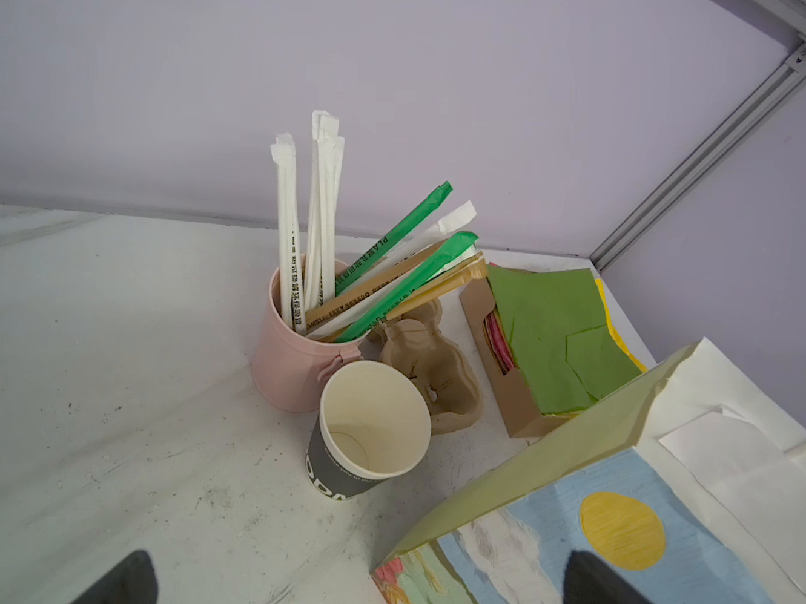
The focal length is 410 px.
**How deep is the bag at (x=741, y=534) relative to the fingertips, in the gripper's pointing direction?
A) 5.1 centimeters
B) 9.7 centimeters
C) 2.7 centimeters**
B) 9.7 centimeters

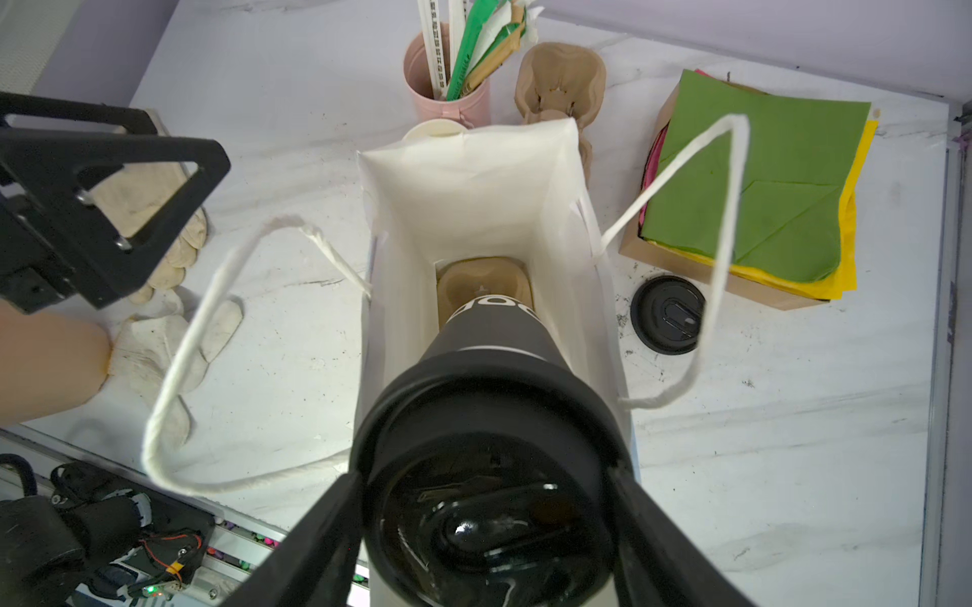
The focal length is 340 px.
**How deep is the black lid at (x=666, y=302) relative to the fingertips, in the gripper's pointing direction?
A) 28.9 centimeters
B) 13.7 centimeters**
A) 28.9 centimeters

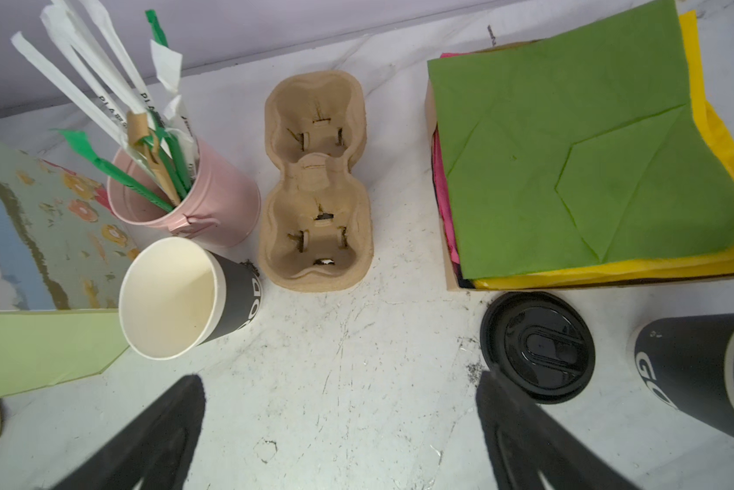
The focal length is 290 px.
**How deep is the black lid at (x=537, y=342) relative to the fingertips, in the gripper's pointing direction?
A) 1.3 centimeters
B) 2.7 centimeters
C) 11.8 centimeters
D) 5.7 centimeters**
C) 11.8 centimeters

